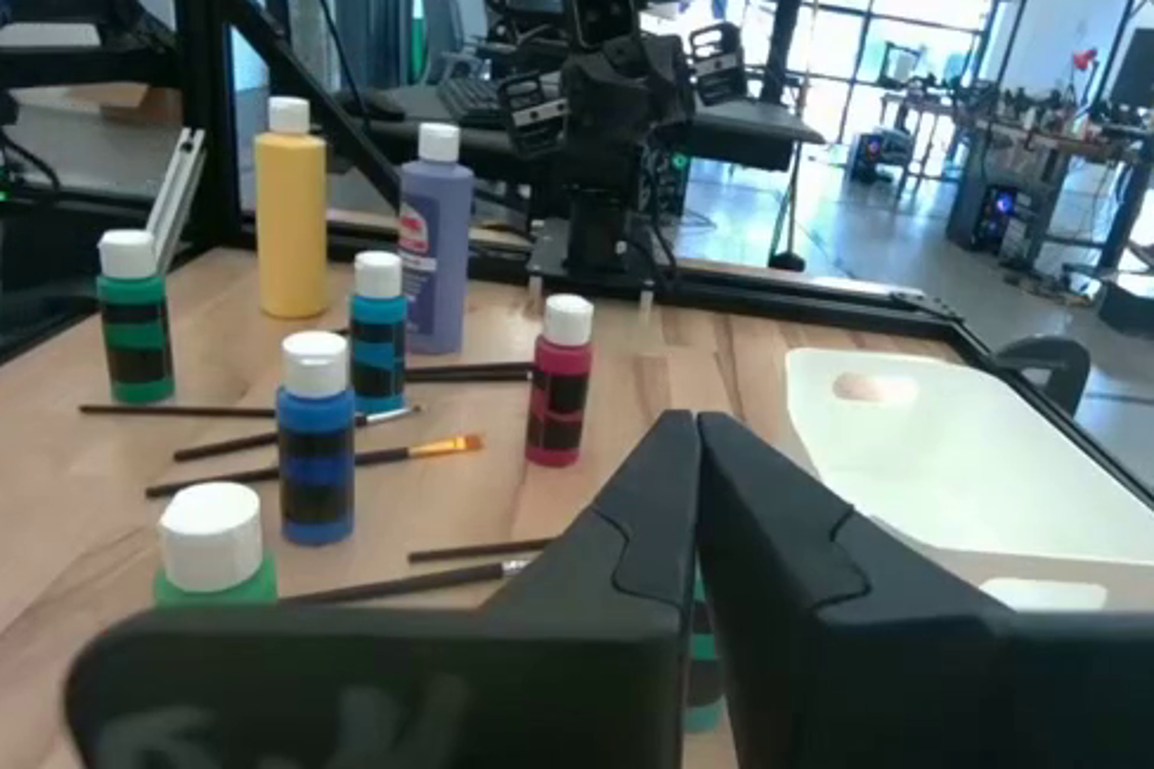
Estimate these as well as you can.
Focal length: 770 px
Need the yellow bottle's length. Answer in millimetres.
approx. 165 millimetres

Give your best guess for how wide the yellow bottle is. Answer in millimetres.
approx. 48 millimetres

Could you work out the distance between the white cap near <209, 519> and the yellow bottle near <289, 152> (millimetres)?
approx. 384 millimetres

